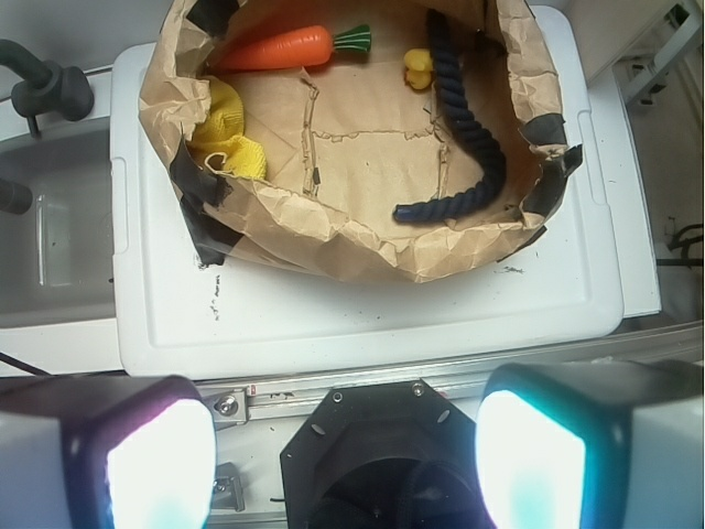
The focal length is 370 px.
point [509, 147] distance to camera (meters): 0.27
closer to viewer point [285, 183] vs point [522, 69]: point [522, 69]
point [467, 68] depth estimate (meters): 0.29
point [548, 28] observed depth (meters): 0.29
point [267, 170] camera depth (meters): 0.29
